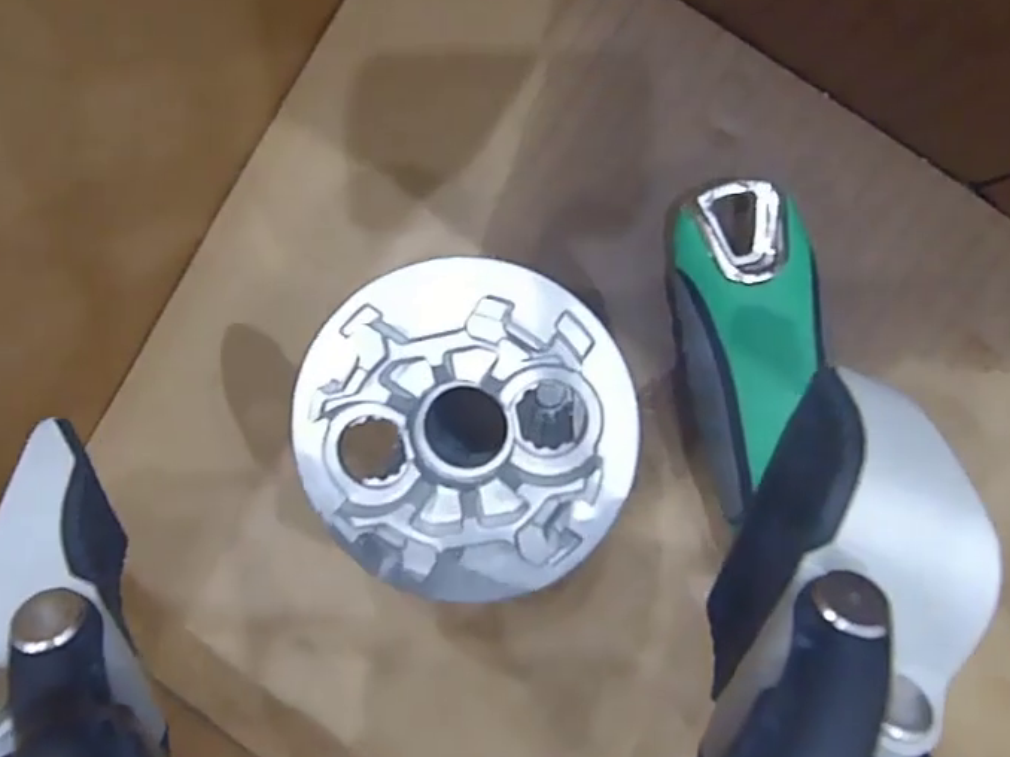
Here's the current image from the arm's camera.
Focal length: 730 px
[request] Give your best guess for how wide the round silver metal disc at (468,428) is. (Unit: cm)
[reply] 5.9
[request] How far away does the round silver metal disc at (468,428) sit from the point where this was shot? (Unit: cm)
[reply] 12.3
